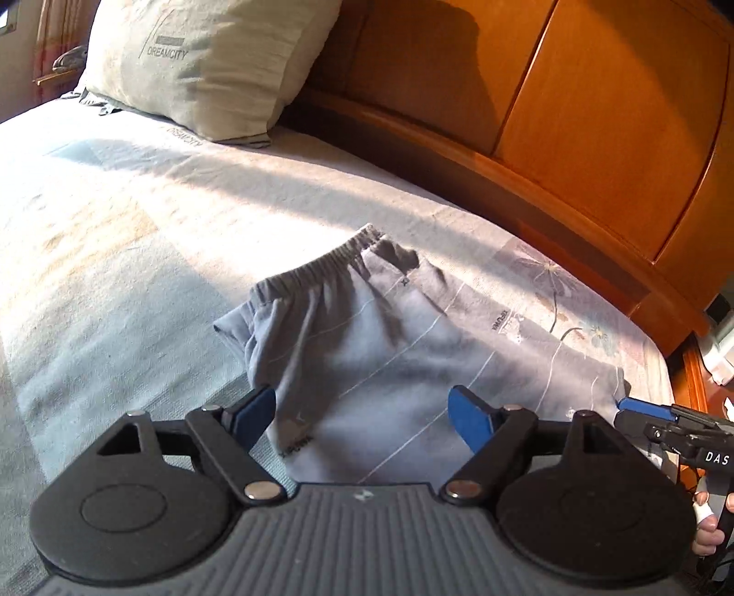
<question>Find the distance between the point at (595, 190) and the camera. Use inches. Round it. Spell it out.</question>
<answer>thirteen inches</answer>
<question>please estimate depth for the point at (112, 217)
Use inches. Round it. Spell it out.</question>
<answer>ten inches</answer>
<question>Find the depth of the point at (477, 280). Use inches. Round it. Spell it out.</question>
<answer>twelve inches</answer>
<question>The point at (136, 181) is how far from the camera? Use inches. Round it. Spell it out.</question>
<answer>twelve inches</answer>
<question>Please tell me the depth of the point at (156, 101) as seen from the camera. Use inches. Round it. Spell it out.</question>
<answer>sixteen inches</answer>
